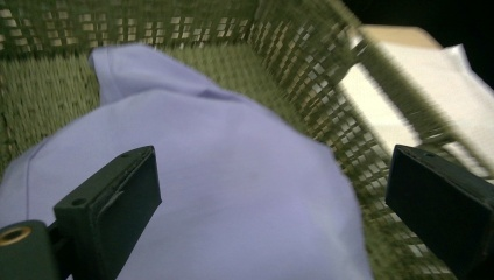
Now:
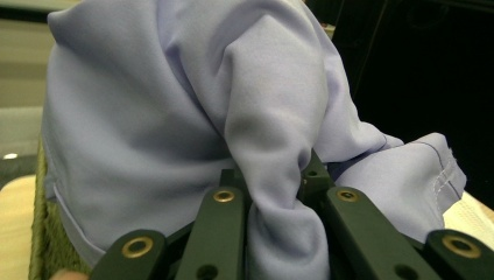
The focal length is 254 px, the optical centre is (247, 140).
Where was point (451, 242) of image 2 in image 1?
on the gripper
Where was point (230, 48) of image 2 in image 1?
out of view
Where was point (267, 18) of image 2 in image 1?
out of view
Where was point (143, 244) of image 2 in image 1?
on the gripper
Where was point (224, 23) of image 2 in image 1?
out of view
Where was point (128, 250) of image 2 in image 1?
on the gripper
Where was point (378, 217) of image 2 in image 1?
on the gripper
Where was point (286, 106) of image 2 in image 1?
out of view
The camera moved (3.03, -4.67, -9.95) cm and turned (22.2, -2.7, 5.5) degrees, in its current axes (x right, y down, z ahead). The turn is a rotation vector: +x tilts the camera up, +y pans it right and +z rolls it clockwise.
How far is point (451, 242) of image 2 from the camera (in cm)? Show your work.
In image 1: it moves with the camera, so can't triangulate
Depth by eye: about 5.7 cm
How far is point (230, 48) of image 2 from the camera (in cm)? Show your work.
In image 1: out of view, so can't triangulate
Depth by eye: about 8.4 cm
